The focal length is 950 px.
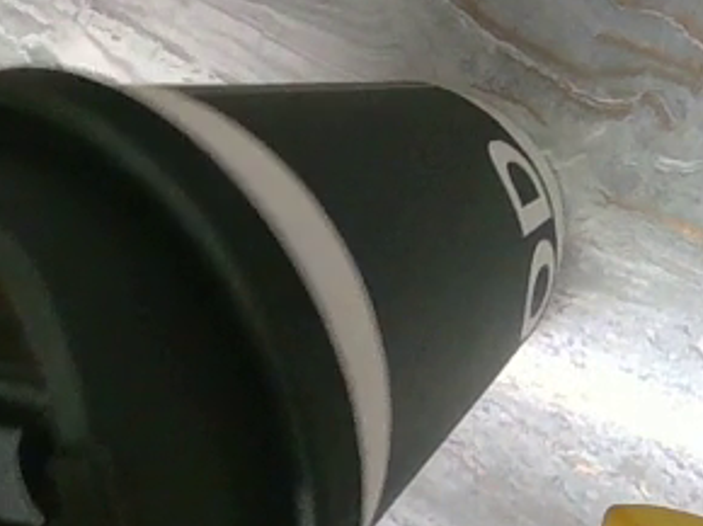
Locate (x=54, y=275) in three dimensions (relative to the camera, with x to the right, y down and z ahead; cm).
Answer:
(-3.0, 0.1, 9.4)

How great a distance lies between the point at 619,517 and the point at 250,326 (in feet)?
0.13

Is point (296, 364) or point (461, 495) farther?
point (461, 495)

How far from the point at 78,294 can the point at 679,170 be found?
0.430ft

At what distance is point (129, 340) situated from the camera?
95 mm

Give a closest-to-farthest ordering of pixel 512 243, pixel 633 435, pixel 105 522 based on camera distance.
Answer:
pixel 105 522
pixel 512 243
pixel 633 435

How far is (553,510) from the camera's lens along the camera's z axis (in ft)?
0.72

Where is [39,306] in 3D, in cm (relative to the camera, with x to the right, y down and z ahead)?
(-3.1, 0.4, 9.3)

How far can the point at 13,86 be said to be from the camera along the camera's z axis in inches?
4.37

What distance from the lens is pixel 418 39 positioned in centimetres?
20.9

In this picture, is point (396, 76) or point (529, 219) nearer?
point (529, 219)

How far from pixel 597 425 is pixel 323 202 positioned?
115 mm

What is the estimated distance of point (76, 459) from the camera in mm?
91

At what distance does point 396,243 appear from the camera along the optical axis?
128mm

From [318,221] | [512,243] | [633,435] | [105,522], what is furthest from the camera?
[633,435]

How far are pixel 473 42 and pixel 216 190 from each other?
0.11 meters

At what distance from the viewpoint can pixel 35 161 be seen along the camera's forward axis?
10.8 cm

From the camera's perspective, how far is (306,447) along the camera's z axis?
3.99 inches

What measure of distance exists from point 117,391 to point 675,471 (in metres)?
0.14

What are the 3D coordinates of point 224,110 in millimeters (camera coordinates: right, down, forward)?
(-17, -20, 121)

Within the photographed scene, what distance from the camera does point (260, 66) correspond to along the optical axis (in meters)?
0.23

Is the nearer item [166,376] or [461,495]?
[166,376]

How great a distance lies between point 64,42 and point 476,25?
12.9 centimetres
